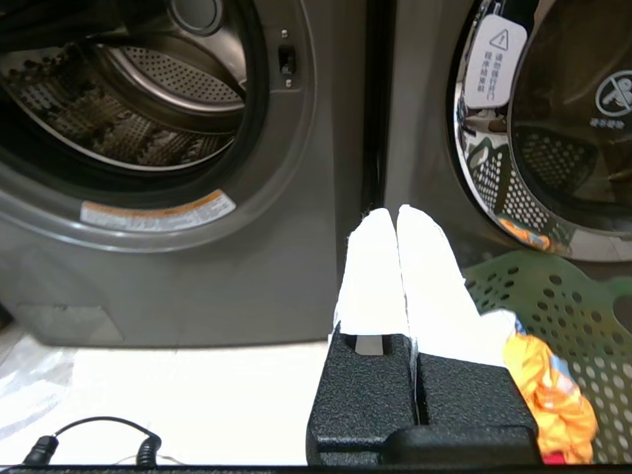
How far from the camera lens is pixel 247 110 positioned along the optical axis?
1.834ft

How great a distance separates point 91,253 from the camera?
0.690 m

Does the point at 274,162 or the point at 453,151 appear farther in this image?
the point at 274,162

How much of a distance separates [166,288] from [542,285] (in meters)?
0.617

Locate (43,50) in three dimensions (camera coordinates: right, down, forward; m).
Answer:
(-0.517, -0.357, 0.863)

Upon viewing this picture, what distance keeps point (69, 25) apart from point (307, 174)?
64.9 cm

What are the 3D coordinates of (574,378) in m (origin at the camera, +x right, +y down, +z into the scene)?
(0.411, 0.226, 0.628)

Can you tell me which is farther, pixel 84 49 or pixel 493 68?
pixel 84 49

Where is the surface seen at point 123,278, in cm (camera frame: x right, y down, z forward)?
(-31.3, 6.8, 72.8)

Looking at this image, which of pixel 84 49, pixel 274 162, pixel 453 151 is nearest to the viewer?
pixel 453 151

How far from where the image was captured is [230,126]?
1033 millimetres

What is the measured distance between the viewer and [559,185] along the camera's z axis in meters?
0.549

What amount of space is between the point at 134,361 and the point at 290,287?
0.360 m

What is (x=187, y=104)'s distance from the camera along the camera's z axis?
3.429 feet

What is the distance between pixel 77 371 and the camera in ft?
2.777

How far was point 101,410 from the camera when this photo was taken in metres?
0.791

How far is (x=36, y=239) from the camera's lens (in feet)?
2.221

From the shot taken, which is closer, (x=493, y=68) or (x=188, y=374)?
(x=493, y=68)

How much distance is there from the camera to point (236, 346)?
0.866 metres

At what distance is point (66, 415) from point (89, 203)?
0.397 metres

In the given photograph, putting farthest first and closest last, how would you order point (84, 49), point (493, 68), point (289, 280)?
point (84, 49) > point (289, 280) > point (493, 68)

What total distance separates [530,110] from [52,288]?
0.779 m

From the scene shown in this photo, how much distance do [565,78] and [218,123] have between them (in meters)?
0.780
